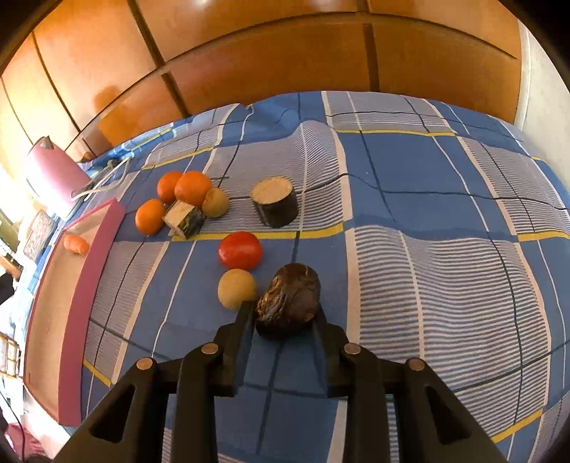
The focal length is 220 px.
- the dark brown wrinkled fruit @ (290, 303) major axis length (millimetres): 41
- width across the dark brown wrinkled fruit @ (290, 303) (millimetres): 27
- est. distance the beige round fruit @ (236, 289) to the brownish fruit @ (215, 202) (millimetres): 93
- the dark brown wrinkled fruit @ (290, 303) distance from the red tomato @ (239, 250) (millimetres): 61
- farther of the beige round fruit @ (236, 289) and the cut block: cut block
